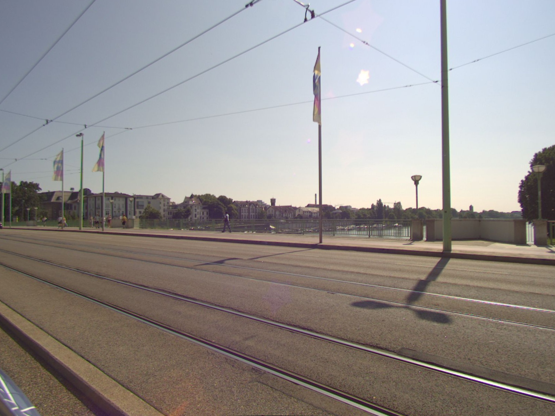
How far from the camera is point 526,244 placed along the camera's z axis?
50.0 ft

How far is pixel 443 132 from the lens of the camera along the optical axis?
13.8m

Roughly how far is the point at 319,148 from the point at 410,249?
6691 millimetres

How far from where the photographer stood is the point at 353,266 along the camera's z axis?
10122 millimetres

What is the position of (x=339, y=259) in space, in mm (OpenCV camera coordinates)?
(2135, 1747, 11970)

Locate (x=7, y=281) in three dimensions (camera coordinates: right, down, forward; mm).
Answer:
(-5684, 1514, 7247)

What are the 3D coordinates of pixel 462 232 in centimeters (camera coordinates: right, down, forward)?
(984, 127, 1845)

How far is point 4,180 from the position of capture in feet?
197

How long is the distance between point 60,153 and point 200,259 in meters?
41.1

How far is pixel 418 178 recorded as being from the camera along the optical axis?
1891 cm

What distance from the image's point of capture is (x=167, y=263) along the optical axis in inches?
397

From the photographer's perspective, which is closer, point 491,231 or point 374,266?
point 374,266

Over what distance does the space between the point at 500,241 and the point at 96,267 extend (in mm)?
17438

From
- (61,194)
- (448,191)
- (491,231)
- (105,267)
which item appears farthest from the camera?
(61,194)

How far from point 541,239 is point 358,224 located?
890cm

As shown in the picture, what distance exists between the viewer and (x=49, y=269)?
9020mm

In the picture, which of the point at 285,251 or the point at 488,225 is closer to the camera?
the point at 285,251

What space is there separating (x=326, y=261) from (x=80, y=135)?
3756 centimetres

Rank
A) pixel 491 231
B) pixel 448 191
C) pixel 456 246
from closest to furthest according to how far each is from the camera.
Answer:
1. pixel 448 191
2. pixel 456 246
3. pixel 491 231

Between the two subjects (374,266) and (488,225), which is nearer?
(374,266)

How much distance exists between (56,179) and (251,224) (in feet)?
97.7

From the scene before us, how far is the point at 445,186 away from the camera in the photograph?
13720 mm

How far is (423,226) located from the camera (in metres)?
18.9
